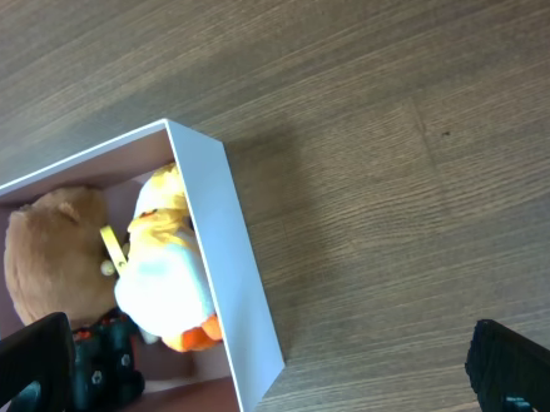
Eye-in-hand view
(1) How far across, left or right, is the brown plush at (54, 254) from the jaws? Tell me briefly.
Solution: 15.9 cm left or so.
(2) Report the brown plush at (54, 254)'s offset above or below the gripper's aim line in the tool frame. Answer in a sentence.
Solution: Move the gripper 9.2 cm down.
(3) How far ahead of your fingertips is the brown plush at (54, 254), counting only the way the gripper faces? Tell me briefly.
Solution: 16.6 cm.
